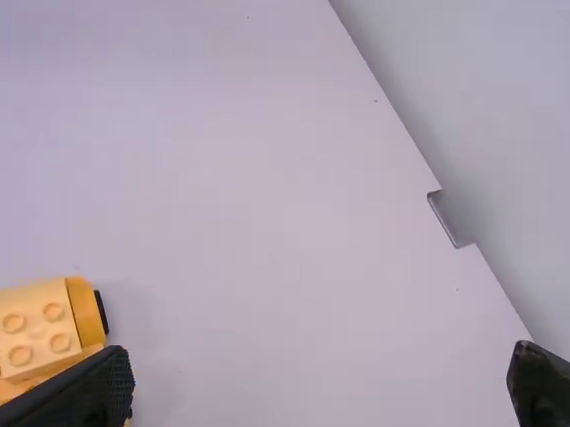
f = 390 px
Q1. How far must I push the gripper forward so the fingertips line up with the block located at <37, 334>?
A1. 0.073 m

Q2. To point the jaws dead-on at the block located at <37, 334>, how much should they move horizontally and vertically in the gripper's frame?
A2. Left: 0.136 m and down: 0.058 m

